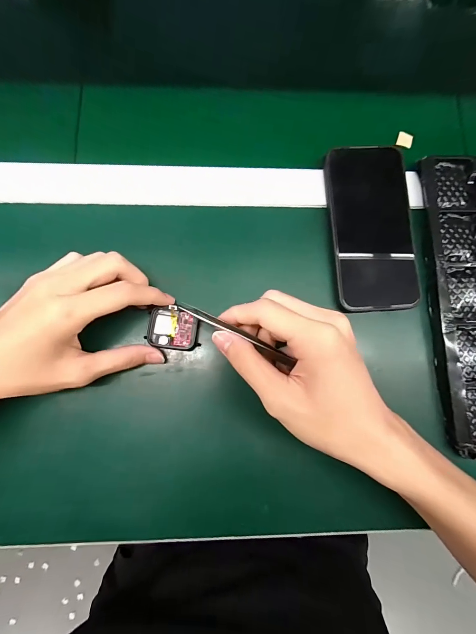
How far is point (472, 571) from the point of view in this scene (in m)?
0.233

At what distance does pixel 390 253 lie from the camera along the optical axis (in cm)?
28.2

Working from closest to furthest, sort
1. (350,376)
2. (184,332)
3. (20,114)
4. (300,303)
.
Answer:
(350,376), (300,303), (184,332), (20,114)

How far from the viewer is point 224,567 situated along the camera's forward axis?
41.1cm

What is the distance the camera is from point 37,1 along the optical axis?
0.794 meters

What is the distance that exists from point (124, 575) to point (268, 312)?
411 mm

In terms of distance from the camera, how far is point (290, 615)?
37.6 centimetres

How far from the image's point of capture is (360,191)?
0.278 m

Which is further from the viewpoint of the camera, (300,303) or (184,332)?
(184,332)

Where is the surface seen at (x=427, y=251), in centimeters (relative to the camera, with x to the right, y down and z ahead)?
(18.5, -6.4, 29.2)

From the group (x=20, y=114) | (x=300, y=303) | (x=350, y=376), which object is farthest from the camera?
(x=20, y=114)

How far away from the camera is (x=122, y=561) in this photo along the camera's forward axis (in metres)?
0.395

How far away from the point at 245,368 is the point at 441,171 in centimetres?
29.0

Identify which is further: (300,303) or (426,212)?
(426,212)

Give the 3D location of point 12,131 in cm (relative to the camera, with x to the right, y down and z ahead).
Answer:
(-64.5, -53.1, 85.5)

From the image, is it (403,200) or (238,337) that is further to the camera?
(403,200)

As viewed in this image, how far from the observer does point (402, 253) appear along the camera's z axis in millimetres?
283

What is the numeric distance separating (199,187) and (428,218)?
0.225 meters

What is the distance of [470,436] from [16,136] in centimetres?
122.8

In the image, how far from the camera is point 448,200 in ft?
0.999

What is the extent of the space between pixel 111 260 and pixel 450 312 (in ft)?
0.993

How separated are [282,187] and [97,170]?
0.588ft

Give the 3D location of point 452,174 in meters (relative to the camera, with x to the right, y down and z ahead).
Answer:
(0.221, -0.147, 0.307)
